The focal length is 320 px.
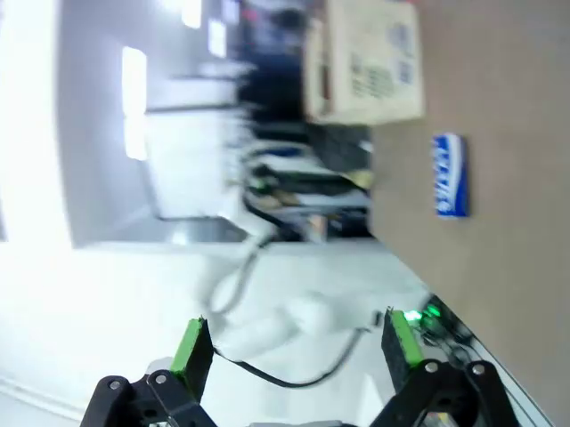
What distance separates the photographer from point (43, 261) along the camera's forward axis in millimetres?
1558

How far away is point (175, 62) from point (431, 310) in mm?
2333

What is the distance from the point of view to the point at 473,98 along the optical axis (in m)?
0.43

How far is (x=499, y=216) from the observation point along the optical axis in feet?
1.27

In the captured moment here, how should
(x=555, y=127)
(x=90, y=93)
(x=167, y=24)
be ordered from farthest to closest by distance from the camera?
(x=167, y=24) > (x=90, y=93) > (x=555, y=127)

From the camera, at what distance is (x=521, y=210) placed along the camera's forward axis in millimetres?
340

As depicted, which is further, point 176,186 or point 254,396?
point 176,186

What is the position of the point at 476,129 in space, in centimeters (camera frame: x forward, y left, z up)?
(43.2, -30.0, 14.5)

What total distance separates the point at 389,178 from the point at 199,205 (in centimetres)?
177.4

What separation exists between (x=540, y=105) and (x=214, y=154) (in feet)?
6.86

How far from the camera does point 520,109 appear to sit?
322mm

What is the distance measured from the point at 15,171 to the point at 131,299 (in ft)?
3.49

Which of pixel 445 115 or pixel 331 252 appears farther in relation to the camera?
pixel 331 252

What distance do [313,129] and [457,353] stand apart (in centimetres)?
154.8

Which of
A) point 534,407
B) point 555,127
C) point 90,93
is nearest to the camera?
point 555,127

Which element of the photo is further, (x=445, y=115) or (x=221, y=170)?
(x=221, y=170)

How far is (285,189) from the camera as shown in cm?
192.8

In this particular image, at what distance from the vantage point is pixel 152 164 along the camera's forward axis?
219.6cm

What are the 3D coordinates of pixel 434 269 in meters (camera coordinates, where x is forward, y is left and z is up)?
(0.595, -0.298, -0.096)

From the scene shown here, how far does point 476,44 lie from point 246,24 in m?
2.13

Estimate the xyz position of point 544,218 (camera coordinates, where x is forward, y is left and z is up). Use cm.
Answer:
(29.5, -30.6, 0.4)

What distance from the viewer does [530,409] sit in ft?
1.28

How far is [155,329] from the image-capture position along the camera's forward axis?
5.634 feet
